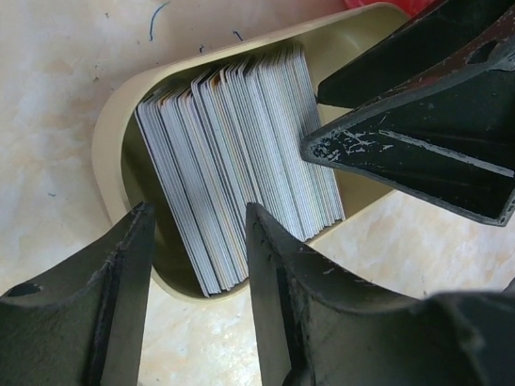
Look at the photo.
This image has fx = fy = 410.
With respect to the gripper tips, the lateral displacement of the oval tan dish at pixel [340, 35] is 8.1 centimeters to the right.
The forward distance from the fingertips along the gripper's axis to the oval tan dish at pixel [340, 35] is 12.5 centimeters.
